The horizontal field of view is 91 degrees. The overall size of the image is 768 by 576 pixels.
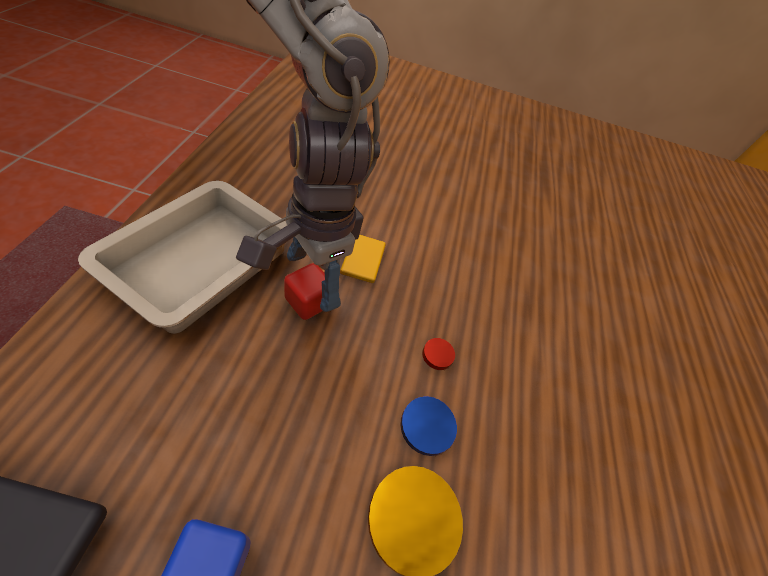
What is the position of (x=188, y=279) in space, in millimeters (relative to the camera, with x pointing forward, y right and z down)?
(518, -266, -12)

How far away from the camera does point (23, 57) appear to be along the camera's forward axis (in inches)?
81.39

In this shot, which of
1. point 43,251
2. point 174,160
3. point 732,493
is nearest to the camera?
point 732,493

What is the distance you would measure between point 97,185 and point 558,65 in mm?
2551

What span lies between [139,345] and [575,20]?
2.66 m

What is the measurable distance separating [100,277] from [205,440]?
23.1cm

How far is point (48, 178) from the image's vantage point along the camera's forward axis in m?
1.60

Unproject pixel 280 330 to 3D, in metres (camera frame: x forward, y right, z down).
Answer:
(0.504, -0.137, 0.056)

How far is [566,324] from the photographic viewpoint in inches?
23.85

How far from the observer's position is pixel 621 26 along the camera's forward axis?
6.900 ft

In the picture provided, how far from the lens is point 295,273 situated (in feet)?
1.64

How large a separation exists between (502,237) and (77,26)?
309.3 centimetres

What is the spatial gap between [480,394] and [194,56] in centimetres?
282.9

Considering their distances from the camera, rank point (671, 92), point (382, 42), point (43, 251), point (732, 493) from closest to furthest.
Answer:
1. point (382, 42)
2. point (732, 493)
3. point (43, 251)
4. point (671, 92)

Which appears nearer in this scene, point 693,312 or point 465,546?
point 465,546

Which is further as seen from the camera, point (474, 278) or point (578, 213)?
point (578, 213)

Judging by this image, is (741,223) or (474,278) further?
(741,223)

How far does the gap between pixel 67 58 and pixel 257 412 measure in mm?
2761

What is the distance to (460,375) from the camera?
51.5cm

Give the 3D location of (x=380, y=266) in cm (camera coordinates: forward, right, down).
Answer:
(60.3, -0.6, -3.4)

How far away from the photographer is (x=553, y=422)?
0.50 metres

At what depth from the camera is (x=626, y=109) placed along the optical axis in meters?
2.41

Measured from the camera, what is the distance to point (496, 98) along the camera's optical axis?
3.434ft
